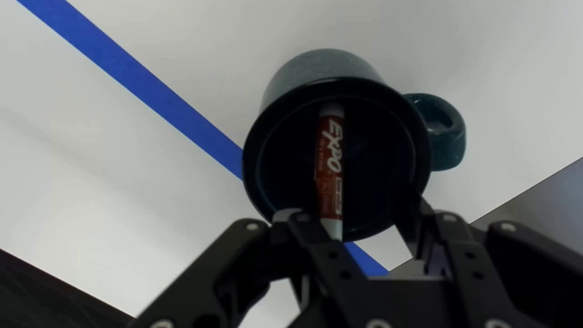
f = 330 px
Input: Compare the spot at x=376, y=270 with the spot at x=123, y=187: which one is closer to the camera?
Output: The spot at x=123, y=187
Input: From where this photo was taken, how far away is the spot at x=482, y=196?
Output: Approximately 11.7 inches
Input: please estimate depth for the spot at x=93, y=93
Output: Approximately 9.8 inches
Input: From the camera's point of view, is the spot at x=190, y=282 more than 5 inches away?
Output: No
